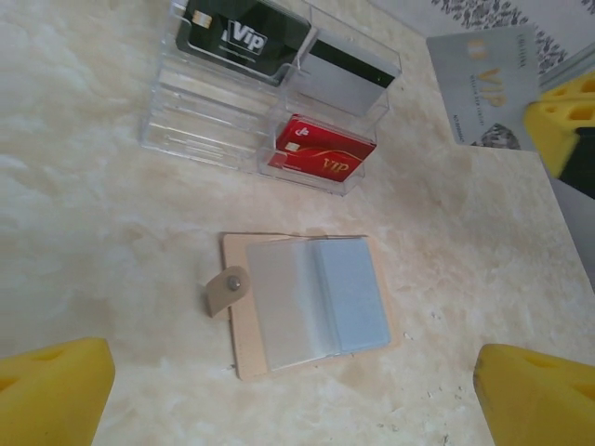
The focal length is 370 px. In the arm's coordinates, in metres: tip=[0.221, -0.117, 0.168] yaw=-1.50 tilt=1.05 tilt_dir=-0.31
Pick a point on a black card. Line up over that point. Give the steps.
Black card: pixel (248, 36)
Spot straight below the gripper: (145, 389)
Gap right in the image ≈ 0.010 m
Gap up in the image ≈ 0.231 m
Image right, in the arm's axes = (cos(yaw), sin(yaw)) = (cos(-1.50), sin(-1.50)) = (0.071, -0.997)
Image up, in the arm's axes = (-sin(yaw), cos(yaw)) = (0.997, 0.071)
Move = gap right * image right + gap up * image up = 0.010 * (0.071, -0.997) + 0.231 * (0.997, 0.071) = (0.231, 0.006) m
New position = tip + move = (0.221, -0.117) + (0.231, 0.006) = (0.452, -0.111) m
Distance to move = sqrt(0.231^2 + 0.006^2) = 0.231 m
Already lined up (within 0.02 m)? 0.231 >= 0.02, so no
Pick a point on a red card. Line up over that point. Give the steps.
Red card: pixel (317, 149)
Spot straight below the gripper: (145, 389)
Gap right in the image ≈ 0.100 m
Gap up in the image ≈ 0.194 m
Image right, in the arm's axes = (cos(yaw), sin(yaw)) = (cos(-1.50), sin(-1.50)) = (0.071, -0.997)
Image up, in the arm's axes = (-sin(yaw), cos(yaw)) = (0.997, 0.071)
Move = gap right * image right + gap up * image up = 0.100 * (0.071, -0.997) + 0.194 * (0.997, 0.071) = (0.201, -0.086) m
New position = tip + move = (0.221, -0.117) + (0.201, -0.086) = (0.422, -0.203) m
Distance to move = sqrt(0.201^2 + (-0.086)^2) = 0.219 m
Already lined up (within 0.02 m)? 0.219 >= 0.02, so no
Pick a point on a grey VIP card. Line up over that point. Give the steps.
Grey VIP card: pixel (486, 69)
Spot straight below the gripper: (145, 389)
Gap right in the image ≈ 0.100 m
Gap up in the image ≈ 0.148 m
Image right, in the arm's axes = (cos(yaw), sin(yaw)) = (cos(-1.50), sin(-1.50)) = (0.071, -0.997)
Image up, in the arm's axes = (-sin(yaw), cos(yaw)) = (0.997, 0.071)
Move = gap right * image right + gap up * image up = 0.100 * (0.071, -0.997) + 0.148 * (0.997, 0.071) = (0.155, -0.089) m
New position = tip + move = (0.221, -0.117) + (0.155, -0.089) = (0.376, -0.206) m
Distance to move = sqrt(0.155^2 + (-0.089)^2) = 0.179 m
Already lined up (within 0.02 m)? 0.179 >= 0.02, so no
